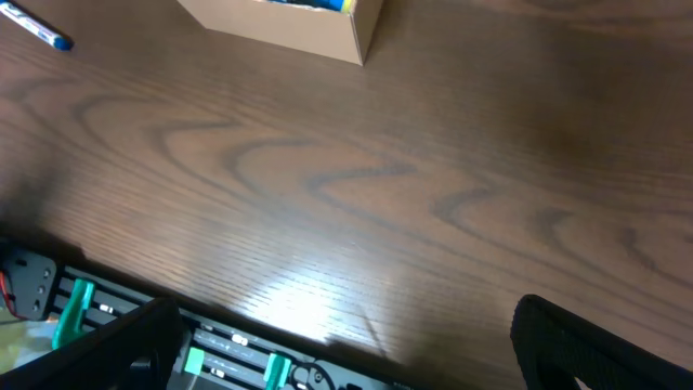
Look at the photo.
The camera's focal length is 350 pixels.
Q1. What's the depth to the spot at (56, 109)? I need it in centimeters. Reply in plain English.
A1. It's about 42.4 centimeters away.

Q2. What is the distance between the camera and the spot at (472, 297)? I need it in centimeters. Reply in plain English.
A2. Somewhere near 34.6 centimeters.

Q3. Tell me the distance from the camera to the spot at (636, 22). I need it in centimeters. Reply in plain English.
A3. The depth is 33.8 centimeters.

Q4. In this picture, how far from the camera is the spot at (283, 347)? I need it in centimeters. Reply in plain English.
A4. 35.2 centimeters or so.

